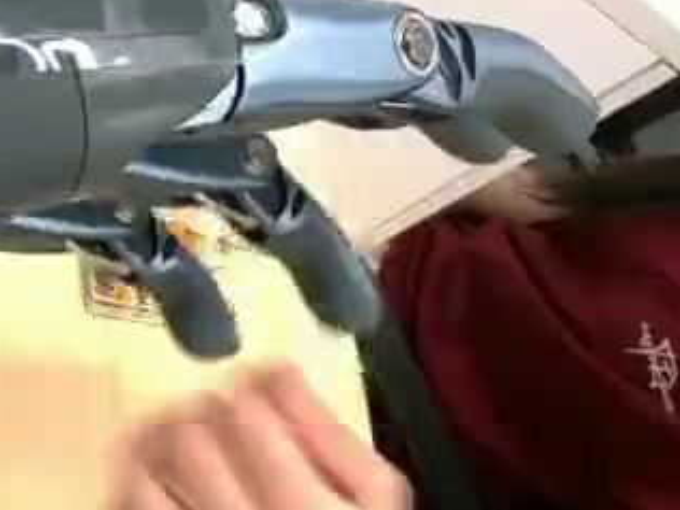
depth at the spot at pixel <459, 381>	73.0 centimeters
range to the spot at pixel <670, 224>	74.1 centimeters
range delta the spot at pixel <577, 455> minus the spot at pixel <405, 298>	-14.9 centimeters
